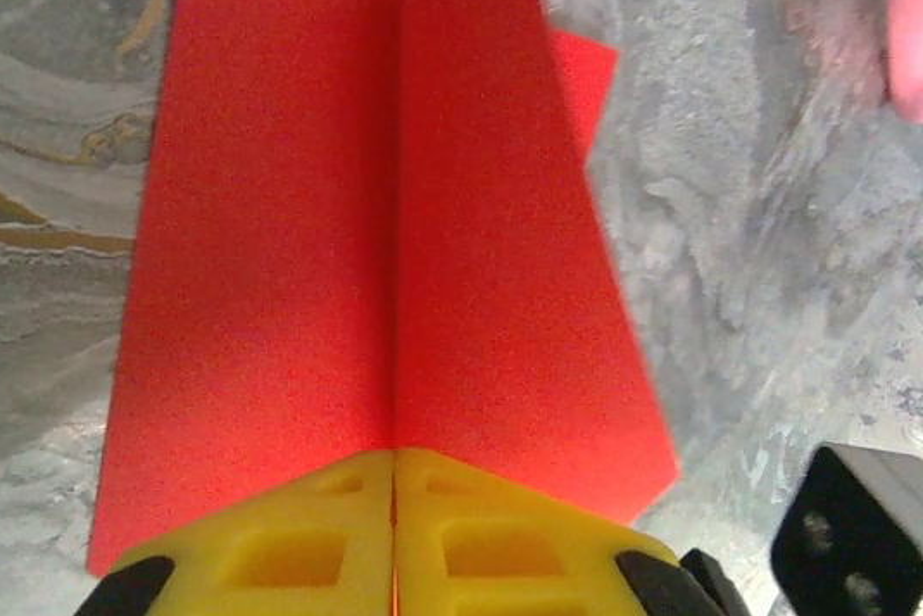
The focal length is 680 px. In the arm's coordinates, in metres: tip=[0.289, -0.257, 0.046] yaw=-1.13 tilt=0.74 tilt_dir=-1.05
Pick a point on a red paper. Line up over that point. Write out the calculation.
Red paper: at (264, 342)
Where the gripper would land: (282, 399)
Error right in the picture ≈ -0.002 m
Error up in the picture ≈ 0.011 m
Picture right, in the arm's axes = (cos(yaw), sin(yaw)) = (cos(-1.13), sin(-1.13)) = (0.427, -0.904)
Picture up, in the arm's axes = (-sin(yaw), cos(yaw)) = (0.904, 0.427)
Move = error right · picture right + error up · picture up = -0.002 · (0.427, -0.904) + 0.011 · (0.904, 0.427) = (0.009, 0.007) m
Target = tip + move = (0.289, -0.257) + (0.009, 0.007) = (0.298, -0.250) m
Length of the move = √(0.009² + 0.007²) = 0.011 m
Lined up to begin with (within 0.02 m)? 0.011 < 0.02, so yes
